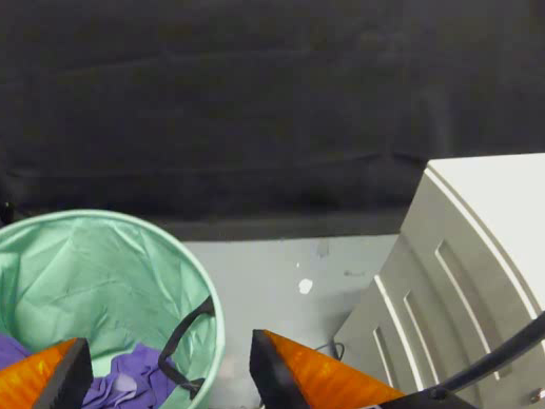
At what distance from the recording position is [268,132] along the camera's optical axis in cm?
90.6

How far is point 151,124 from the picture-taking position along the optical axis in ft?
2.635

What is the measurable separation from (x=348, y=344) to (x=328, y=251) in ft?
1.735

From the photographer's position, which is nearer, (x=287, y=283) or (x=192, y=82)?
(x=192, y=82)

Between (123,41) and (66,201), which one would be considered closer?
(123,41)

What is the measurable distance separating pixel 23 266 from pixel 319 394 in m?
0.506

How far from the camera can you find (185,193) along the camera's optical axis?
3.354 feet

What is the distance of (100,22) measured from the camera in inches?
22.10

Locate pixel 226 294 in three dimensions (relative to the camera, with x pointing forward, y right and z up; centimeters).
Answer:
(112.7, -14.7, -35.2)

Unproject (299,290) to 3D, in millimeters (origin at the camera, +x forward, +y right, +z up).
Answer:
(1150, 108, -332)

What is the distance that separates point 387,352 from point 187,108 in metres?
0.761

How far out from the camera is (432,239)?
1.417ft

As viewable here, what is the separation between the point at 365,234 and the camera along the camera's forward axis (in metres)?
1.325

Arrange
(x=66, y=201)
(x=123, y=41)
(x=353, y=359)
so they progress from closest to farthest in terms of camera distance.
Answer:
(x=123, y=41), (x=353, y=359), (x=66, y=201)

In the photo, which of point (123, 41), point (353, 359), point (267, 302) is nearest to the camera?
point (123, 41)

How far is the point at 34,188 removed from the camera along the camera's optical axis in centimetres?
86.1

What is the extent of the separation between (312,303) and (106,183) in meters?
0.803

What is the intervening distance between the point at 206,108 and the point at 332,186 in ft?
1.711

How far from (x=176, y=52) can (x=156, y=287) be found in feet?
1.862

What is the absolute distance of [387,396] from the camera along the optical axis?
9.6cm

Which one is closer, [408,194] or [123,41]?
[123,41]

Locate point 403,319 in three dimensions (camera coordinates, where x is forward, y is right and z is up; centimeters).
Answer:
(52.7, 24.0, -21.5)

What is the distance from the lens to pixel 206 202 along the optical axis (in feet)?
3.540
